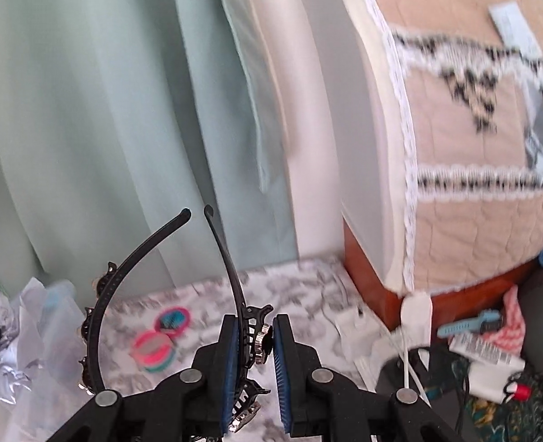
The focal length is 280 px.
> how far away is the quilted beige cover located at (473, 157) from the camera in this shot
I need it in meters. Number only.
0.229
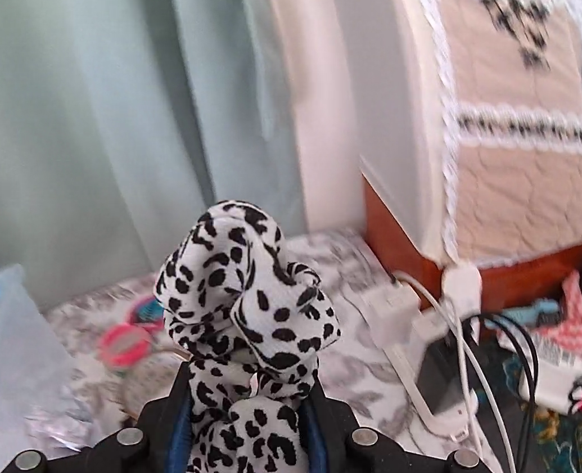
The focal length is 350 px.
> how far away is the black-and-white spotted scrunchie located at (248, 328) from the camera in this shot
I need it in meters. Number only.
0.087
